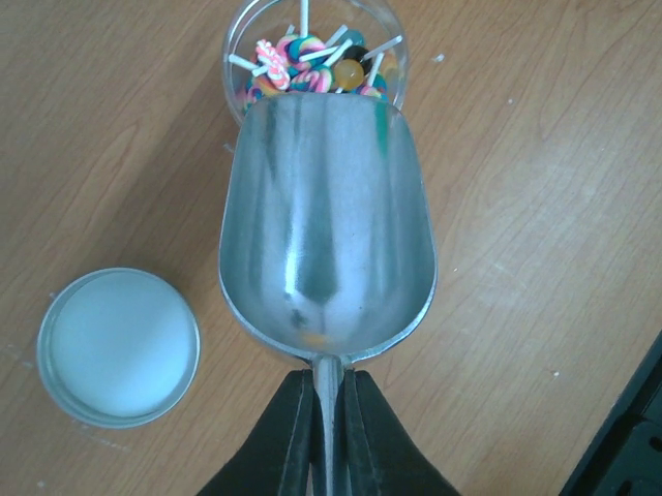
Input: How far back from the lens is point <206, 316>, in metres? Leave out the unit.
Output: 0.23
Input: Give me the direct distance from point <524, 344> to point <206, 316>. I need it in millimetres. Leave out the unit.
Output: 186
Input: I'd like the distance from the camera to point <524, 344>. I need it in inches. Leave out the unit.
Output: 9
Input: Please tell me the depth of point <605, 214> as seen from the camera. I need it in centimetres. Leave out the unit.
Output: 24
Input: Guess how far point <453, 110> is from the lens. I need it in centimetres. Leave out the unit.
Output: 24
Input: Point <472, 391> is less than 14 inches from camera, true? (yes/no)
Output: yes
